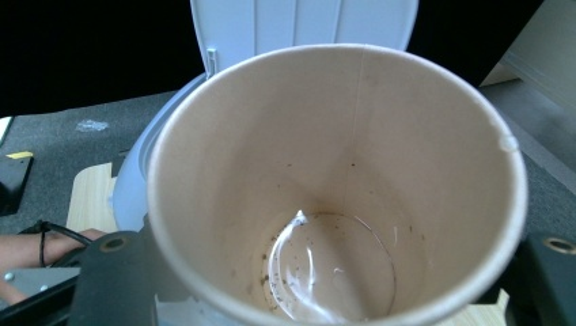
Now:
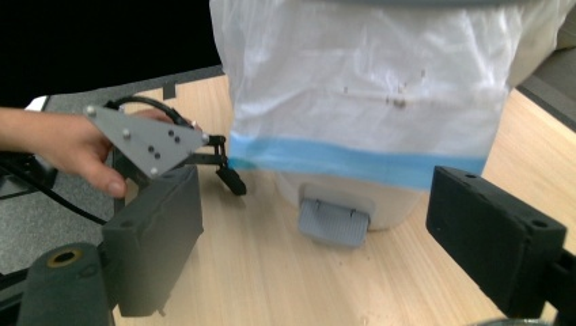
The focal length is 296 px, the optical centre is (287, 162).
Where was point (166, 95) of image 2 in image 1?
[113, 173]
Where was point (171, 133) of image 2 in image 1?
hidden
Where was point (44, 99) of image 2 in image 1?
[9, 115]
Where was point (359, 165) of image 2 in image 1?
out of view
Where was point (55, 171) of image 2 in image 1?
[19, 195]
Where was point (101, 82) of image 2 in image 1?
[69, 103]
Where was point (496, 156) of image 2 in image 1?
hidden
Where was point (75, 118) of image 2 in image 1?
[4, 248]
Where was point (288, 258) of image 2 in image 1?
out of view
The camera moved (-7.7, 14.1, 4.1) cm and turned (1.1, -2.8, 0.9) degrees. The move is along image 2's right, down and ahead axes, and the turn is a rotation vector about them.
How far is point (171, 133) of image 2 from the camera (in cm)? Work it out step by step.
Match in image 1: hidden, so can't triangulate
Depth by eye ≈ 25.0 cm
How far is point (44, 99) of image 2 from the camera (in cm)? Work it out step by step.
Match in image 1: (9, 115)
Lens distortion: small
Corrected for the turn = (9, 115) rotated by (-1.1, 2.8, -0.9) degrees = (35, 127)
Disparity in y = 127 - 99 = 28 px
Pixels from centre = 127 - 162 = -35 px
Depth = (focal length · move down - pixels from centre · move ahead) / disparity = (296 · 14.1 - (-35) · 4.1) / 28 = (4173.6 - (-143.5)) / 28 = 4317.1 / 28 = 154.2 cm
